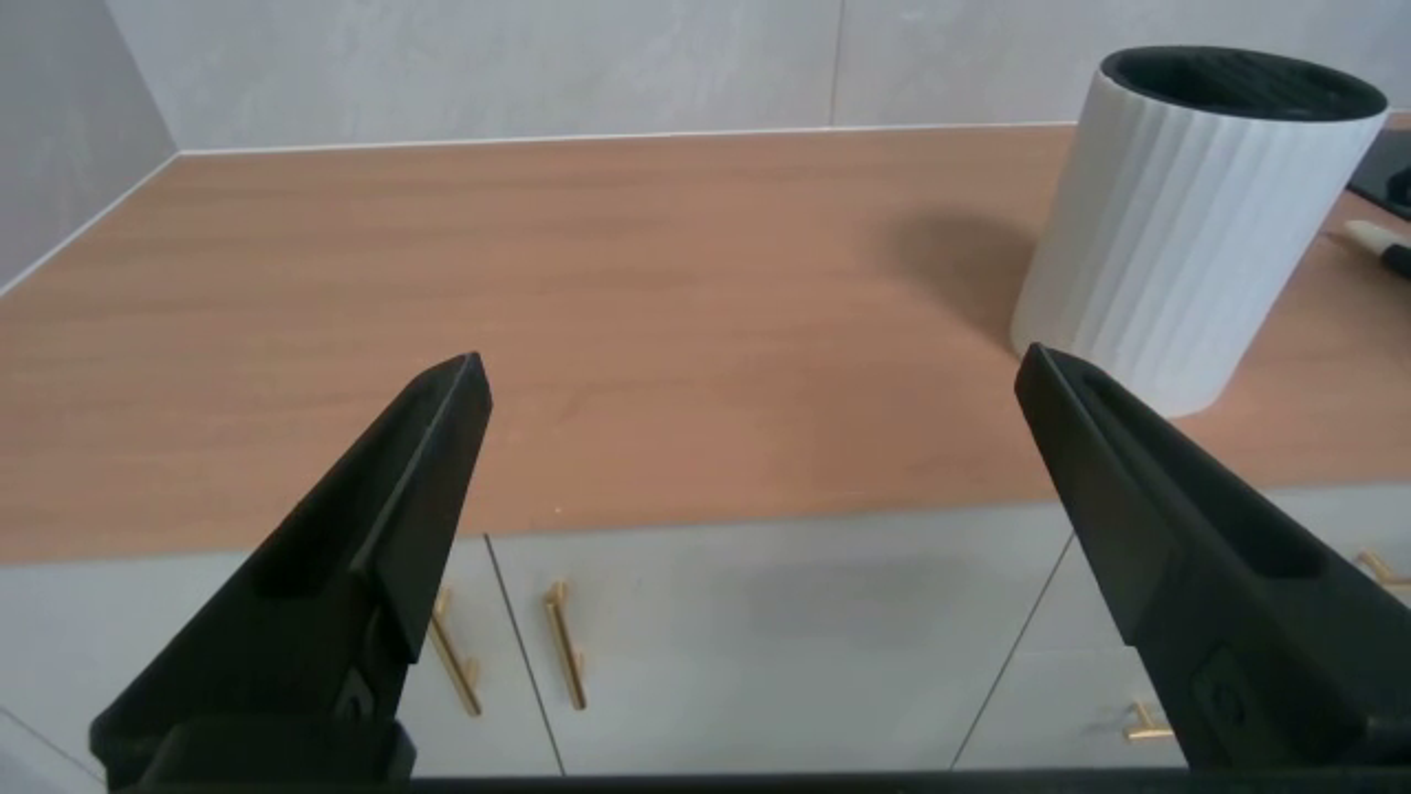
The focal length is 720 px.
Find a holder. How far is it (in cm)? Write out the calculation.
Pixel: (1193, 221)
Opposite edges: (1070, 160), (1297, 263)
Apparent size = sqrt((1297 - 1070)**2 + (263 - 160)**2) = 249 px
Real size ~ 14.1 cm
Distance from the camera = focal length * real size / apparent size = 720 * 14.1 / 249 = 40.8 cm
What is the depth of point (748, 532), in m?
0.433
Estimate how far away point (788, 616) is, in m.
0.530
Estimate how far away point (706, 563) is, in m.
0.460
